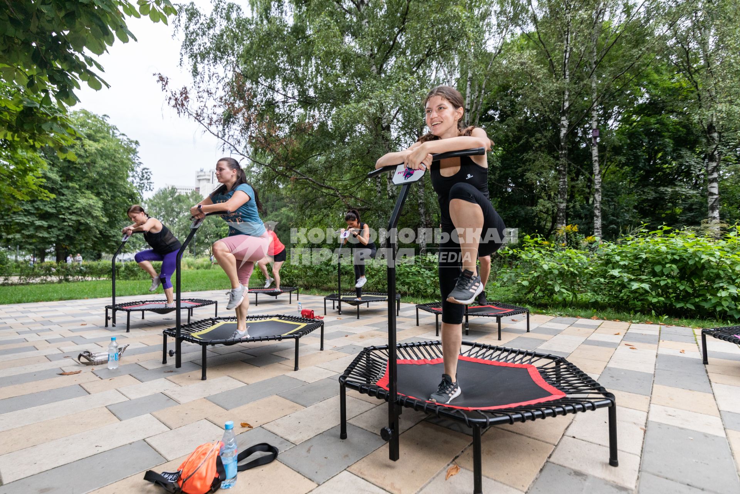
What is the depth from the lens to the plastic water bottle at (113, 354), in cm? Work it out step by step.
Opposite edges: (113, 336), (113, 369)
Actual size across the view ≈ 24.8 cm
Size in pixels = 369 - 336 = 33 px
Focal length ≈ 340 px
Distance from the camera = focal length * actual size / size in pixels = 340 * 24.8 / 33 = 255.5 cm
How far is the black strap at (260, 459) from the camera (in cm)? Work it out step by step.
Opposite edges: (237, 461), (277, 449)
Actual size across the view ≈ 16.4 cm
Size in pixels = sqrt((277 - 237)^2 + (461 - 449)^2) = 42 px
Distance from the camera = focal length * actual size / size in pixels = 340 * 16.4 / 42 = 132.8 cm
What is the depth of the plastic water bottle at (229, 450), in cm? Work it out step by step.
Opposite edges: (228, 420), (228, 488)
Actual size across the view ≈ 24.3 cm
Size in pixels = 488 - 420 = 68 px
Distance from the camera = focal length * actual size / size in pixels = 340 * 24.3 / 68 = 121.5 cm
